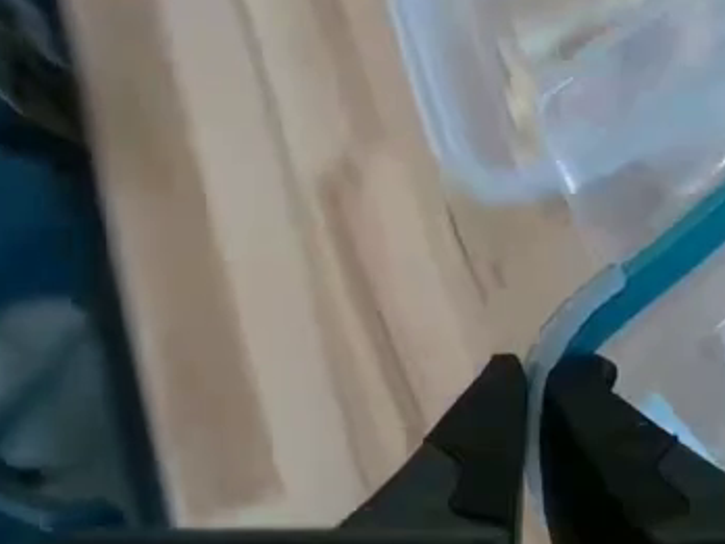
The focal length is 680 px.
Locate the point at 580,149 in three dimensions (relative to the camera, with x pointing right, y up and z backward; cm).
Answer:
(8.5, 4.8, -25.5)

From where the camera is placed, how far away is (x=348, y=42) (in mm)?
308

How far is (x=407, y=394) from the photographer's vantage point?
26.4 centimetres

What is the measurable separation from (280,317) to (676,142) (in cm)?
17.4

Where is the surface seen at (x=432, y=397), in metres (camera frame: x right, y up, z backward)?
(0.027, -0.048, -0.259)

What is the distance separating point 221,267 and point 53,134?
3.93 inches

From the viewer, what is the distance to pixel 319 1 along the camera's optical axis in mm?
319

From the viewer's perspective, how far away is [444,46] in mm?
288

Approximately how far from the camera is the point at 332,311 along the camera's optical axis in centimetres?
28.4

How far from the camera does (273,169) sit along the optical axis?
1.017 ft

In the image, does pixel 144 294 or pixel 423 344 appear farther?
pixel 144 294

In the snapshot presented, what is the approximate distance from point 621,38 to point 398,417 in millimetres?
174

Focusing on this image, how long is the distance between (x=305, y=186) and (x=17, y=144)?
5.16 inches

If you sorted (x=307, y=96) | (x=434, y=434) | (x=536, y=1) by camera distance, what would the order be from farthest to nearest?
1. (x=307, y=96)
2. (x=536, y=1)
3. (x=434, y=434)

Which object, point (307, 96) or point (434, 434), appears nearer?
point (434, 434)

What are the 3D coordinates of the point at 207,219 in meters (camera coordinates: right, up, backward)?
(-0.068, 0.023, -0.319)

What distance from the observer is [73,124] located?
345mm

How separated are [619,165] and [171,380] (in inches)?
8.17

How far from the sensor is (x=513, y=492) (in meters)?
0.062

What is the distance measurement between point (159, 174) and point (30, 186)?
6.7 cm

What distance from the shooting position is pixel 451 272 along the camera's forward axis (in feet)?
0.874

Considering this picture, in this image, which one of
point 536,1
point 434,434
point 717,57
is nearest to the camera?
point 434,434
